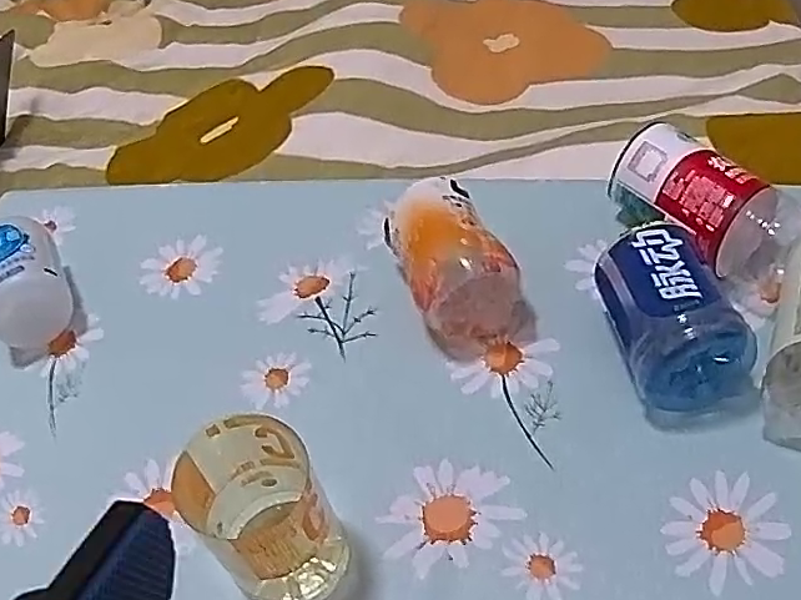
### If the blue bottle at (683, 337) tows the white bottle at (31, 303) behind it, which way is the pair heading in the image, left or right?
right

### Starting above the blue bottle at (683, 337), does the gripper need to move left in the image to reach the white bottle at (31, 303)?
yes

